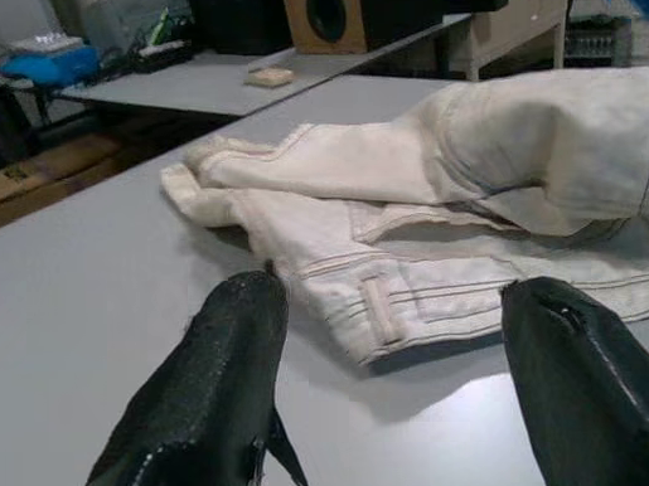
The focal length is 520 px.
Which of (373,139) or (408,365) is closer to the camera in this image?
(408,365)

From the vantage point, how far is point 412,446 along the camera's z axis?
0.24 meters

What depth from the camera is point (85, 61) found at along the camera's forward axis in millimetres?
1278

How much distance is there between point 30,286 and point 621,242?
47.3 centimetres

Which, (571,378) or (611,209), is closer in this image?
(571,378)

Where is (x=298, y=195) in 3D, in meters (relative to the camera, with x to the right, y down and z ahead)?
(-0.019, -0.035, 0.380)

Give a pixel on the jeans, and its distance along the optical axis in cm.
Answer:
[512, 198], 34.9 cm

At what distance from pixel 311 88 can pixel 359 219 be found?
0.54 m

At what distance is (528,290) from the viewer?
0.09m

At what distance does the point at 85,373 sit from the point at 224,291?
0.29 metres

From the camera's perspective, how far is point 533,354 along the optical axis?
8.3 centimetres

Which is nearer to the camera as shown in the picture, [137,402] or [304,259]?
[137,402]

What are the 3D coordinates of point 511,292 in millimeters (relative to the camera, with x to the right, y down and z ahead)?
(37, 10, 97)

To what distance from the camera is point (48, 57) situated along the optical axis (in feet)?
4.05

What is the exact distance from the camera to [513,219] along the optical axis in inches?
13.64

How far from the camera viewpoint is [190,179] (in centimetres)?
56.2

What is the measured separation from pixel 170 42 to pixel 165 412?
1.40 m

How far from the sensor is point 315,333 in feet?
1.07
